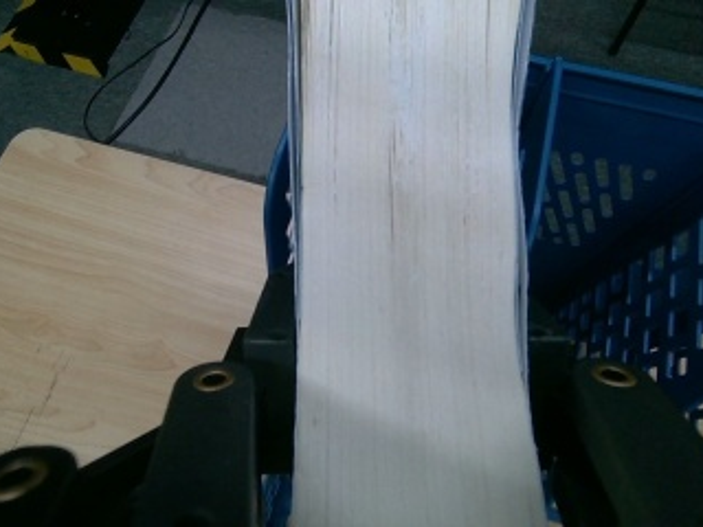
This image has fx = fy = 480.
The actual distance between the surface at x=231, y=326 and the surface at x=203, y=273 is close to 5.7 centimetres.
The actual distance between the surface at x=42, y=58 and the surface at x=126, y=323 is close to 126.8 centimetres.
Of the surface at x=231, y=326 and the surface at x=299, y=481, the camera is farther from the surface at x=231, y=326.
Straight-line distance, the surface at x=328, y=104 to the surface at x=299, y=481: 5.7 centimetres.
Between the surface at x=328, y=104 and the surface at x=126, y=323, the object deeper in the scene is the surface at x=126, y=323.
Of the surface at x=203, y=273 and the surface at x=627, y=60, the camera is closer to the surface at x=203, y=273.
